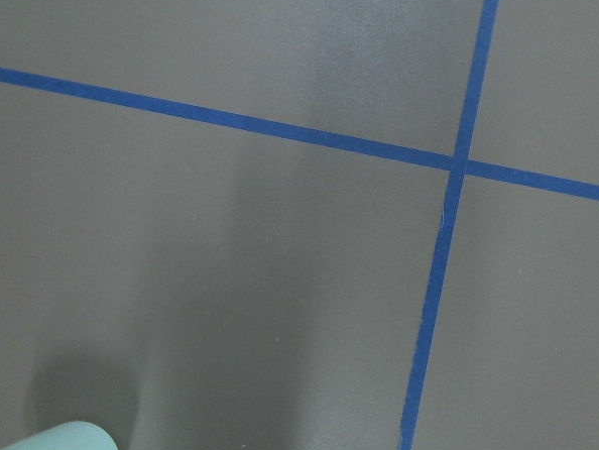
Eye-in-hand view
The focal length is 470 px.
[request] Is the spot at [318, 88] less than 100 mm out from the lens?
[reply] no
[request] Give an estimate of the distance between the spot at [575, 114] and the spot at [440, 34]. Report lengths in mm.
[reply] 108 mm
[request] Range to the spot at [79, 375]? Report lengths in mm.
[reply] 320 mm
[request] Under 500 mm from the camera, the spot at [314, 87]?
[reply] yes
